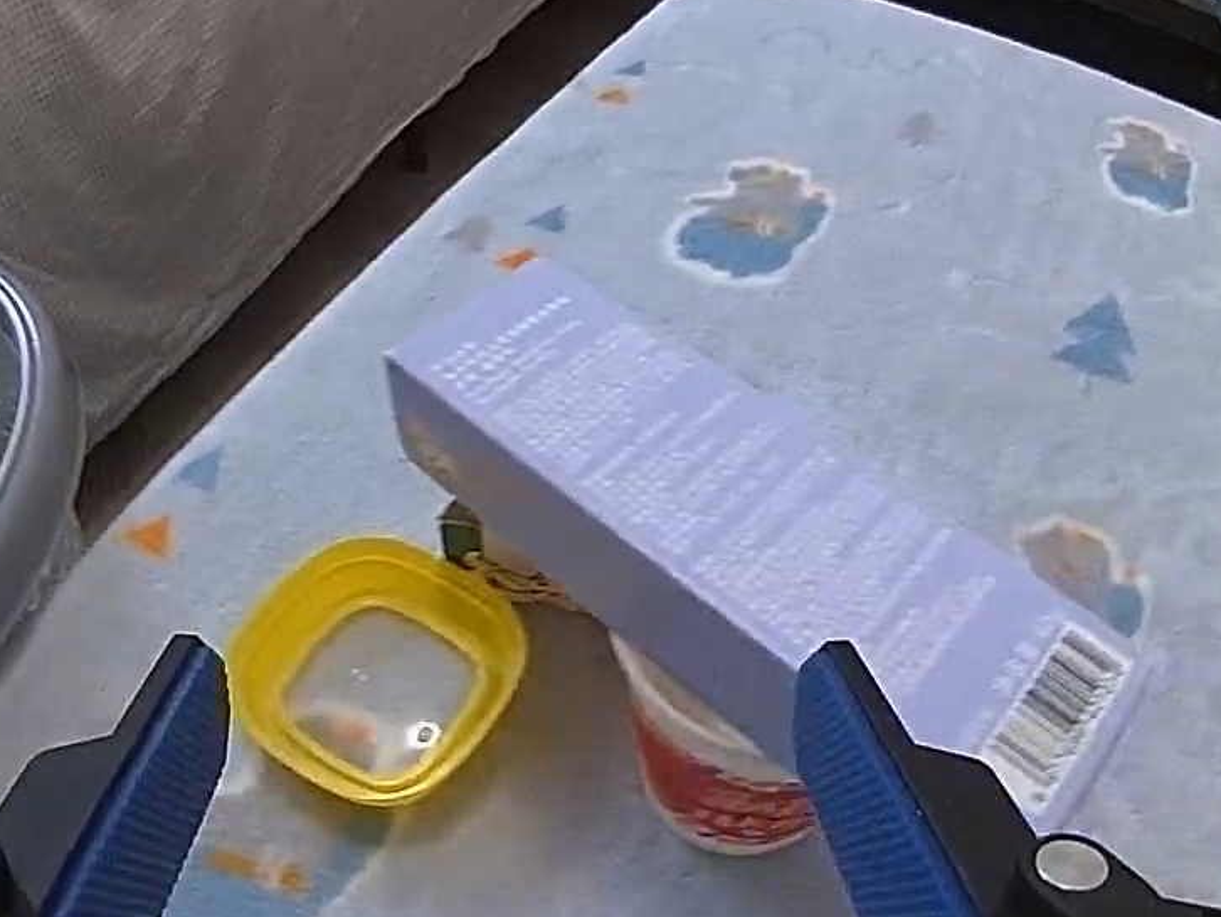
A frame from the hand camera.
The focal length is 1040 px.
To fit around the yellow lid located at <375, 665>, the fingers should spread seven centimetres.
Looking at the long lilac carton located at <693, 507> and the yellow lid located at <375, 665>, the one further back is the yellow lid.
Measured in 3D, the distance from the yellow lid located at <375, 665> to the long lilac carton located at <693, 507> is fourteen centimetres.
